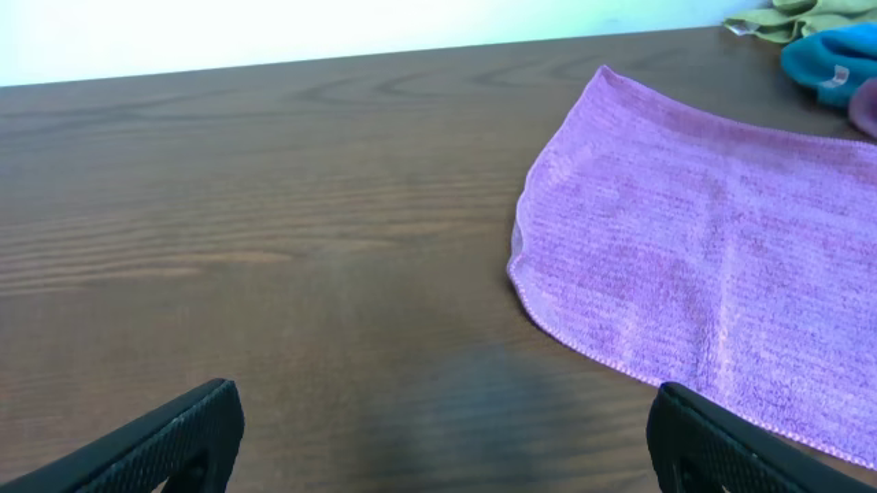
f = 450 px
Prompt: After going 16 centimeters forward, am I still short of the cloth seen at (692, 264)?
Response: Yes

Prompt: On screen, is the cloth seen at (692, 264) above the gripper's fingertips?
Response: Yes

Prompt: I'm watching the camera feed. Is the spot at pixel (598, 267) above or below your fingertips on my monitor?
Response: Above

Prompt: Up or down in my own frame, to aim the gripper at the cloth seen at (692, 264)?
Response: Down

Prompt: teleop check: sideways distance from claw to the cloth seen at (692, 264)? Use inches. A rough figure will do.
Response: Right: 7 inches

